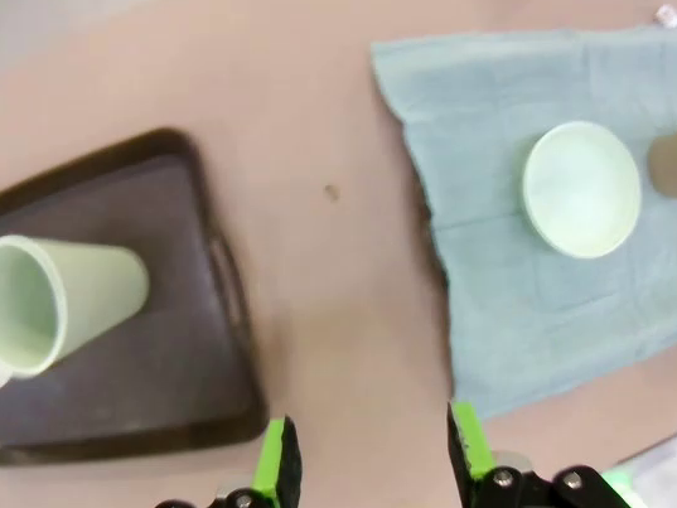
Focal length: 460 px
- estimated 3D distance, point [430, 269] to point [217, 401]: 228 mm
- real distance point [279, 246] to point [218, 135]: 110 mm
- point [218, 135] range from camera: 378 mm
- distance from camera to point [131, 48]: 360 mm
